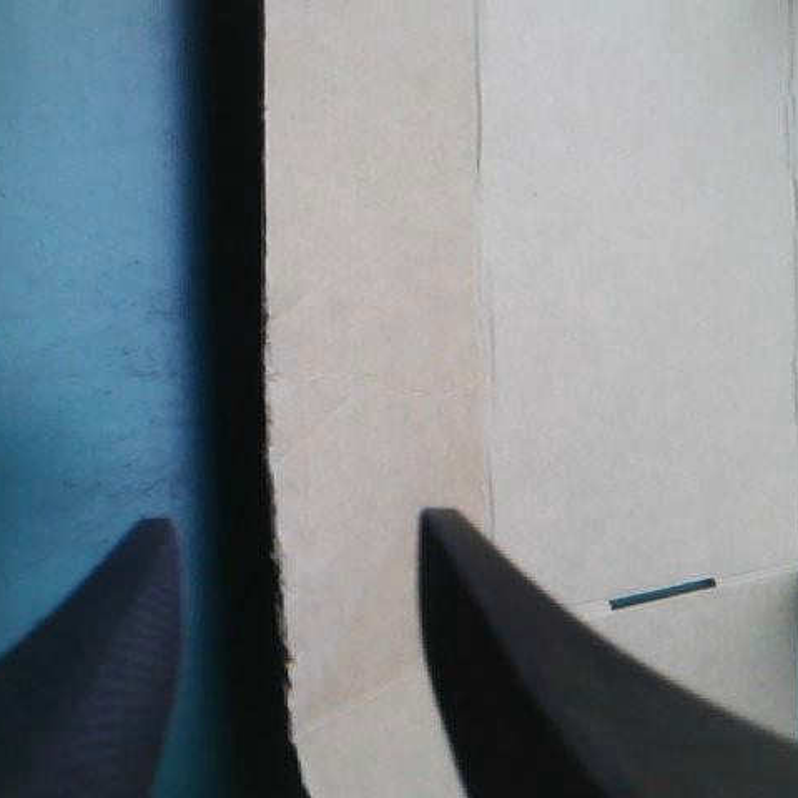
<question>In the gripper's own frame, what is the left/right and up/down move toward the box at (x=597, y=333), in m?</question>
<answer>You'd move 0.114 m right and 0.028 m down.</answer>
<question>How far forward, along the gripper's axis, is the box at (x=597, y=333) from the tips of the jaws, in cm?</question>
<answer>Around 18.9 cm forward.</answer>
